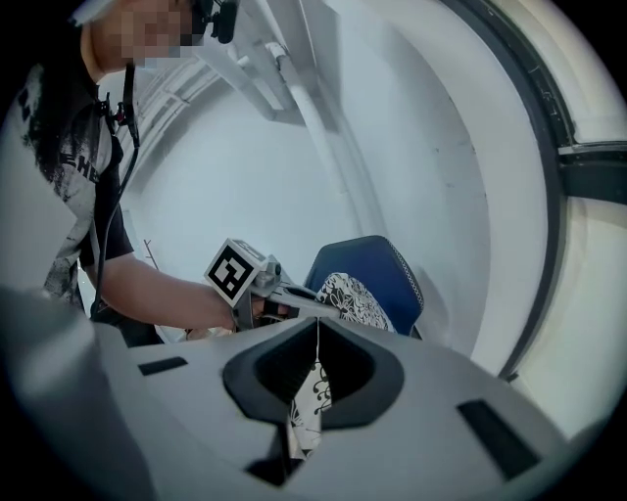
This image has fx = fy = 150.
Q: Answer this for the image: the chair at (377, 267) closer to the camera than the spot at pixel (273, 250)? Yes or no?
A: Yes
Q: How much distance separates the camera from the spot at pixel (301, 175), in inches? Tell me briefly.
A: In this image, the depth of the spot at pixel (301, 175) is roughly 53.6 inches.
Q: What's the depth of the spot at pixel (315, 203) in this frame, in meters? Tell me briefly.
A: The camera sees the spot at pixel (315, 203) at a depth of 1.413 meters.
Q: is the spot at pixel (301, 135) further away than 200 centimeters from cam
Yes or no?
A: No
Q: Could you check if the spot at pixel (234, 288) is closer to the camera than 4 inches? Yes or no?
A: No
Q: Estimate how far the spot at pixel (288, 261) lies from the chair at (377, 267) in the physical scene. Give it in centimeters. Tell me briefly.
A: The 3D distance between the chair at (377, 267) and the spot at pixel (288, 261) comes to 125.5 centimeters.
